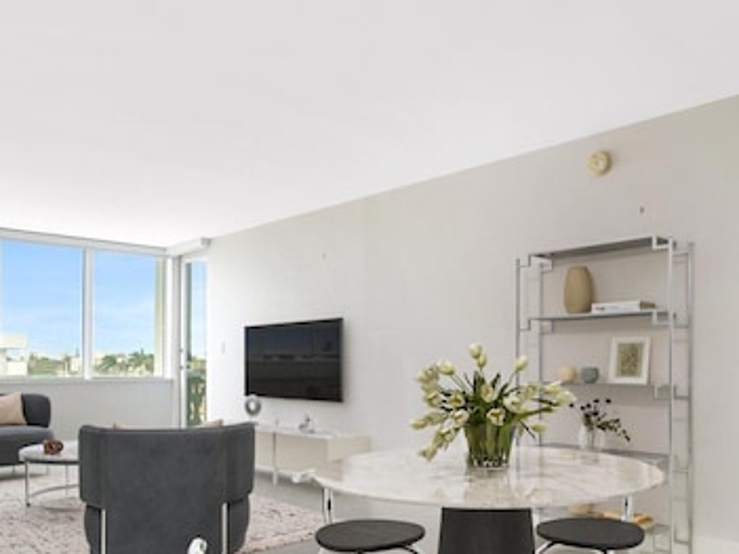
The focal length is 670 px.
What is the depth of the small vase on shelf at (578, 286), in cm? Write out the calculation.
Edges: (578, 264), (578, 314)
Physical size: about 30.7 cm
Size in the image = 314 - 264 = 50 px
Distance = focal length * physical size / size in the image = 670 * 30.7 / 50 = 411.4 cm
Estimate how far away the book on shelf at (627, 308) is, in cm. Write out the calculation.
Edges: (590, 309), (656, 306)
Physical size: about 38.1 cm
Size in the image = sqrt((656 - 590)^2 + (309 - 306)^2) = 66 px
Distance = focal length * physical size / size in the image = 670 * 38.1 / 66 = 386.8 cm
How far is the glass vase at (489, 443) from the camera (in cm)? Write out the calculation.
Edges: (464, 434), (515, 434)
Physical size: about 15.5 cm
Size in the image = 515 - 464 = 51 px
Distance = focal length * physical size / size in the image = 670 * 15.5 / 51 = 203.6 cm
